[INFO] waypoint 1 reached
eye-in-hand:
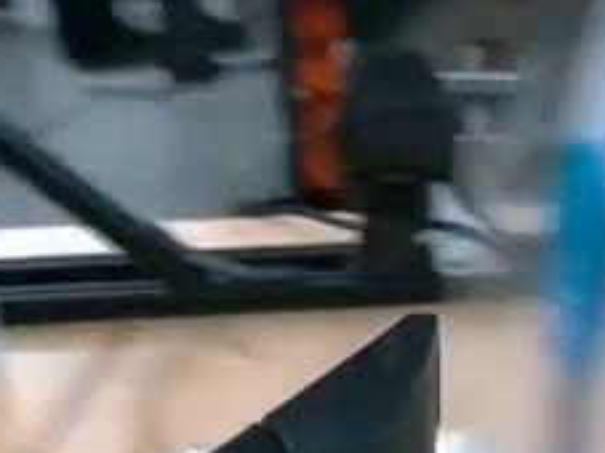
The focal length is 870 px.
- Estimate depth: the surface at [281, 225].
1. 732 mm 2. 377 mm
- 1
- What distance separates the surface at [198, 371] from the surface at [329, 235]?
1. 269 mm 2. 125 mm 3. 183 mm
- 3
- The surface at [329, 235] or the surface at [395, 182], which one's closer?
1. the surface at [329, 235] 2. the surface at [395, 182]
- 2
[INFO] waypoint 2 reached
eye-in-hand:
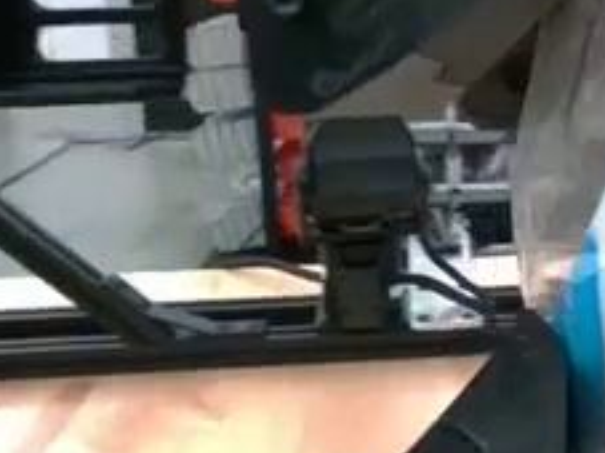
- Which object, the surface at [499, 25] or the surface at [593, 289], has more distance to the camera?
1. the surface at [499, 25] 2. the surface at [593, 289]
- 1
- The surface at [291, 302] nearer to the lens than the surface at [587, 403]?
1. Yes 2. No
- 2
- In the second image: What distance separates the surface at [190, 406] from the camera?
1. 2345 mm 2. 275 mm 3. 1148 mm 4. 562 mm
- 4
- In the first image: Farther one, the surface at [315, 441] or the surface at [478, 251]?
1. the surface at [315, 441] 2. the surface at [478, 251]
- 2
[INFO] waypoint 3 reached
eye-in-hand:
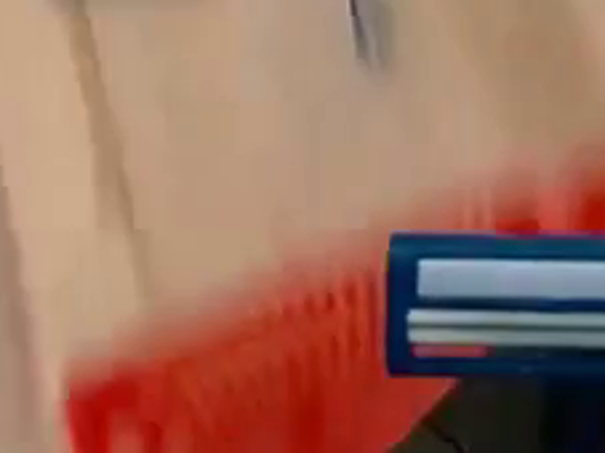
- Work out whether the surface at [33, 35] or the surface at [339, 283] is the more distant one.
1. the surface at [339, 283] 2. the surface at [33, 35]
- 2
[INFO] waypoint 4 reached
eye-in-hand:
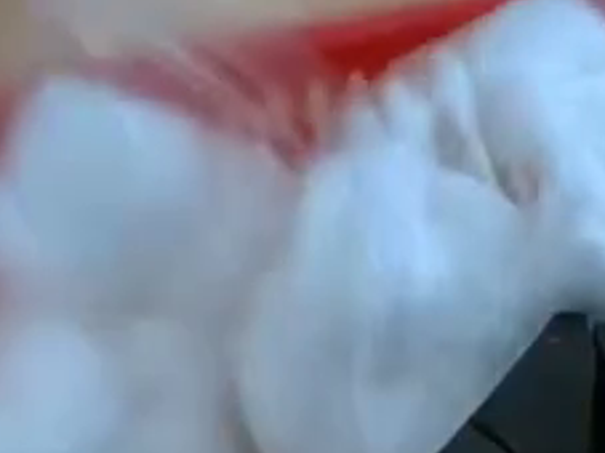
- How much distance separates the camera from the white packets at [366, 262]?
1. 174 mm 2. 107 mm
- 2
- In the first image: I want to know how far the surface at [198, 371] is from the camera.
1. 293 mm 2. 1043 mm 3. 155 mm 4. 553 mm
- 4
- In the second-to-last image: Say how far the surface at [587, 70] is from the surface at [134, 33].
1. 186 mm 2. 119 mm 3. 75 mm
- 1
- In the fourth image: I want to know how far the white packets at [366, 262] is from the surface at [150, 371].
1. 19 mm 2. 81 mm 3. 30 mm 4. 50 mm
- 3
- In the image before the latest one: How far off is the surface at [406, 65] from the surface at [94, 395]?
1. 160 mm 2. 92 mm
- 1
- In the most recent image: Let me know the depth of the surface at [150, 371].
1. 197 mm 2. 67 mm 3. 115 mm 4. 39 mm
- 3
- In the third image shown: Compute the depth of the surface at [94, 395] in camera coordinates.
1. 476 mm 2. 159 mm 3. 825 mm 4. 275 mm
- 4
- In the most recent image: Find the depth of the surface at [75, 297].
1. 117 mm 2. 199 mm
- 1
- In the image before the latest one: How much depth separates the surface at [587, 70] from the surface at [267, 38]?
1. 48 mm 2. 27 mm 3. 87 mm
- 1
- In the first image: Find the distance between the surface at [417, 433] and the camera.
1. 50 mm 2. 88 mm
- 2
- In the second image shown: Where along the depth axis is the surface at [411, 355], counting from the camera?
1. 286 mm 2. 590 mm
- 2
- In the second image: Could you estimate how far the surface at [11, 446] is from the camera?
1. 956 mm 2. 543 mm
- 2
